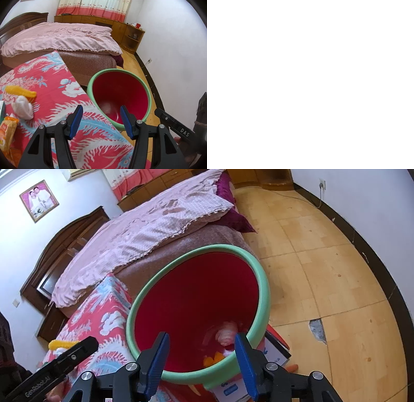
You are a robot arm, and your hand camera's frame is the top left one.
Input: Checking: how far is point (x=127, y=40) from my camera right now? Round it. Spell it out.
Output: two hundred seven centimetres
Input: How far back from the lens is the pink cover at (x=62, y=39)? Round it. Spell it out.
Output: fifty-four centimetres
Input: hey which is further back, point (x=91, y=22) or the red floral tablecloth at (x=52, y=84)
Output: point (x=91, y=22)
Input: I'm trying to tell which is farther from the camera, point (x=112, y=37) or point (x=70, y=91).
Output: point (x=112, y=37)
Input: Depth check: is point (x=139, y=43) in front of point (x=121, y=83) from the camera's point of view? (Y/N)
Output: N
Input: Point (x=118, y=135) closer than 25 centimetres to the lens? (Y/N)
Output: Y
